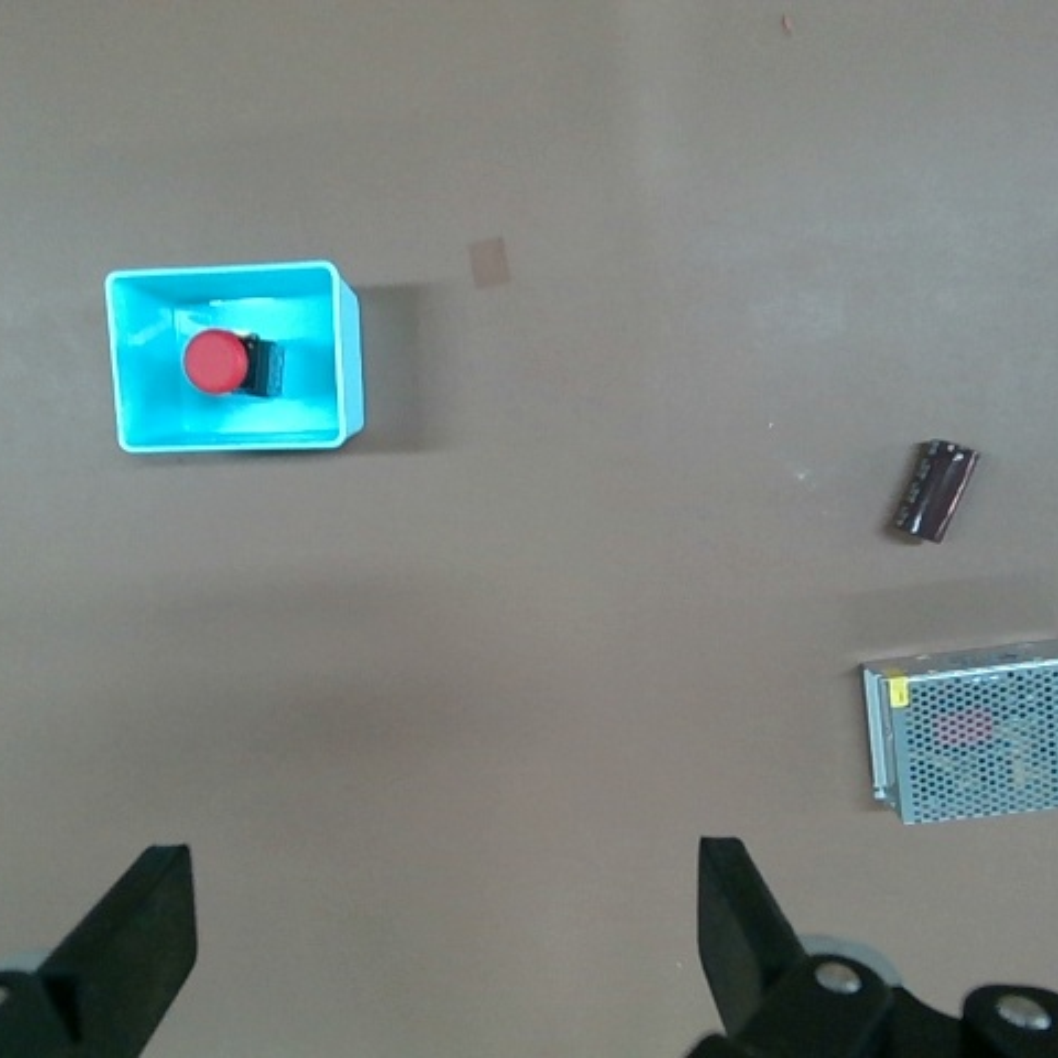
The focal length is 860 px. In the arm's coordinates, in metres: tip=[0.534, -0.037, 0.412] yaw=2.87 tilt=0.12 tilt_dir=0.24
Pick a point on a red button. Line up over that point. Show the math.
Red button: at (217, 358)
Going straight down, the gripper lands at: (557, 538)
Error right in the image ≈ -0.194 m
Error up in the image ≈ 0.118 m
Image right, in the arm's axes = (cos(yaw), sin(yaw)) = (cos(2.87), sin(2.87)) = (-0.963, 0.268)
Image up, in the arm's axes = (-sin(yaw), cos(yaw)) = (-0.268, -0.963)
Move = error right * image right + error up * image up = -0.194 * (-0.963, 0.268) + 0.118 * (-0.268, -0.963) = (0.155, -0.166) m
New position = tip + move = (0.534, -0.037) + (0.155, -0.166) = (0.689, -0.203) m
Length of the move = sqrt(0.155^2 + (-0.166)^2) = 0.227 m
Lined up before moving (within 0.02 m)? 0.227 >= 0.02, so no
